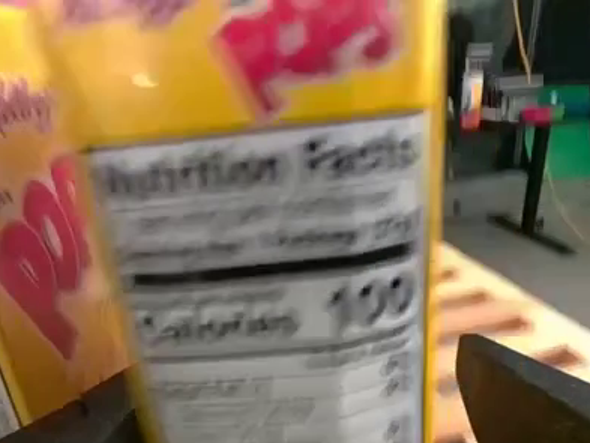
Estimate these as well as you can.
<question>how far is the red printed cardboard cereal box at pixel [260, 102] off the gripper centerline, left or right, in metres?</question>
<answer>left 0.013 m</answer>
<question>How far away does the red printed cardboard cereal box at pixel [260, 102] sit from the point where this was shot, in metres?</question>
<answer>0.047 m</answer>
